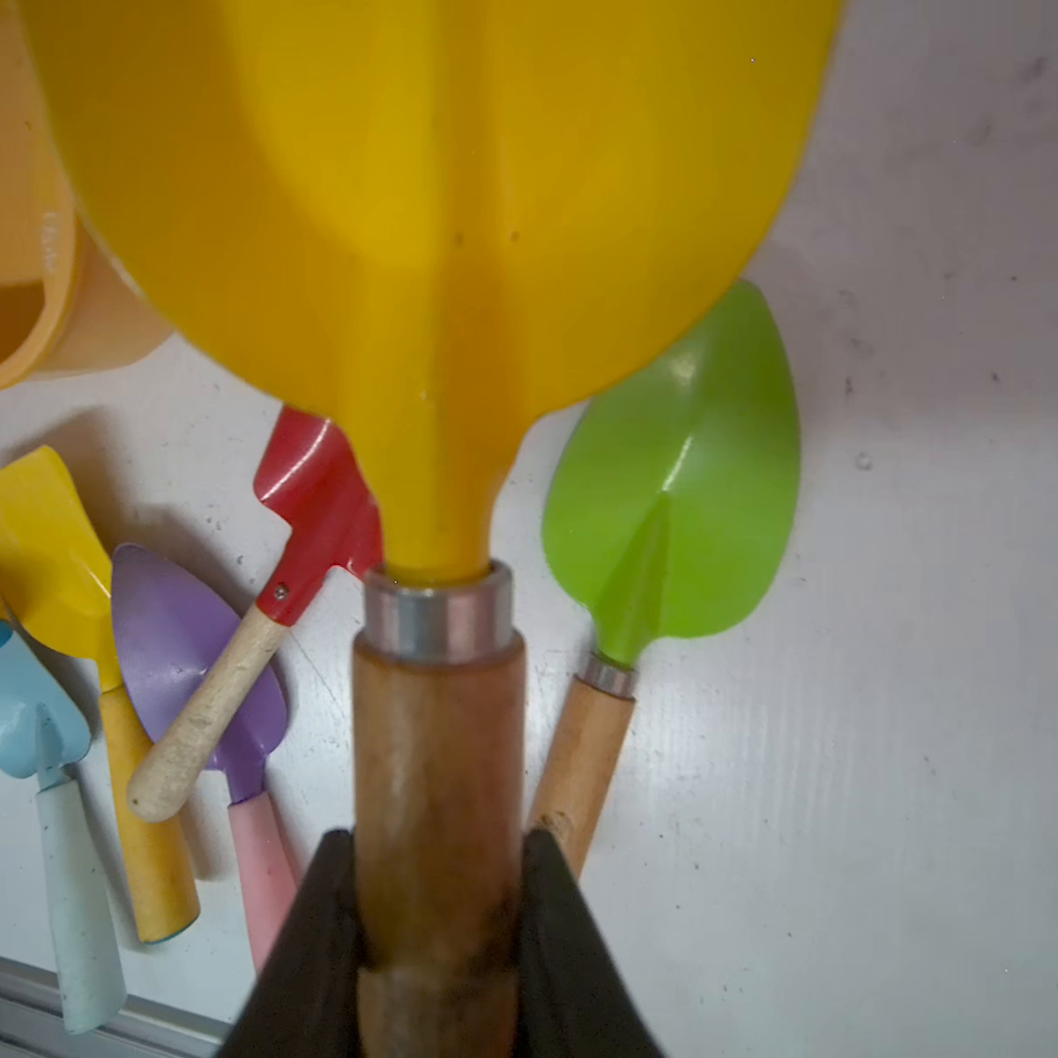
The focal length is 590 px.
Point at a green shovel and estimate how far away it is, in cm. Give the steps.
Pixel: (674, 487)
Endpoints: (548, 502), (733, 625)
Size in the image = √((733 - 548)² + (625 - 502)²) = 222 px
Actual size ≈ 7.0 cm
Distance = focal length · actual size / size in the image = 590 · 7.0 / 222 = 18.6 cm
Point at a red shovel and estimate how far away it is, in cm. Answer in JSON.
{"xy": [310, 482], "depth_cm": 22.8}
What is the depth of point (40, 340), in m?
0.183
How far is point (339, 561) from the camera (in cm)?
22.9
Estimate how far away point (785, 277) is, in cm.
17.6
